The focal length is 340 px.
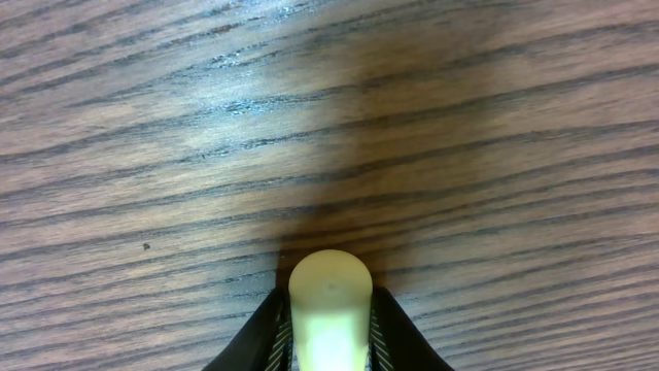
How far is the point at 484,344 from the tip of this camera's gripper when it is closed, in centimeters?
5.1

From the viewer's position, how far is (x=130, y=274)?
93mm

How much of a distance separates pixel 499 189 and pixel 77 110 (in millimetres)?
103

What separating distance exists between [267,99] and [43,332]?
9.9cm

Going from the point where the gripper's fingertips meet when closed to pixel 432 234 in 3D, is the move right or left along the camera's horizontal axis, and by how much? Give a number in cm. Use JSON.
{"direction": "right", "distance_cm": 2.8}

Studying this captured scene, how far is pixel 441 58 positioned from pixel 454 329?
0.077 m

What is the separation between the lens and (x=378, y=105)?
3.01 inches

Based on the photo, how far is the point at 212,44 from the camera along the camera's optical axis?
0.072m

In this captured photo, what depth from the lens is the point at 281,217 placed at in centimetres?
8.6

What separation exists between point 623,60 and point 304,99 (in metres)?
0.071

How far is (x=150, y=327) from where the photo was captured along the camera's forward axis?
3.90 inches

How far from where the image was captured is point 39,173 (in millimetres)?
82

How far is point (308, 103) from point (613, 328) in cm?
11.2

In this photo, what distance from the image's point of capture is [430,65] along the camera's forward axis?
0.074 metres

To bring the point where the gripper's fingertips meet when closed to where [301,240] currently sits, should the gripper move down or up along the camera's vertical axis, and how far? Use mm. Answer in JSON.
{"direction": "up", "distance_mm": 20}

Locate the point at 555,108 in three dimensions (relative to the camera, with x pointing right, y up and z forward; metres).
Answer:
(0.053, 0.017, 0.077)

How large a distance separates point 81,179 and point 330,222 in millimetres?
63

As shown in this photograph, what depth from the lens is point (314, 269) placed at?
8.7 cm

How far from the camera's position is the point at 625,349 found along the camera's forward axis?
10.2 centimetres

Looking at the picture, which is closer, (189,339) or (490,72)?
(490,72)

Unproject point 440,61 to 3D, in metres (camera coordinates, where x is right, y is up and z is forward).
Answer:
(0.025, 0.027, 0.073)

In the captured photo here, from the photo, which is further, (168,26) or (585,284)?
(585,284)

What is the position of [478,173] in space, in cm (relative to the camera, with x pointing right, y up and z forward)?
(3.7, 0.3, 8.2)

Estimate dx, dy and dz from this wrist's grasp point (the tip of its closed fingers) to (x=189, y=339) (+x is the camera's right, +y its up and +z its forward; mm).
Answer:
(-41, -12, 6)
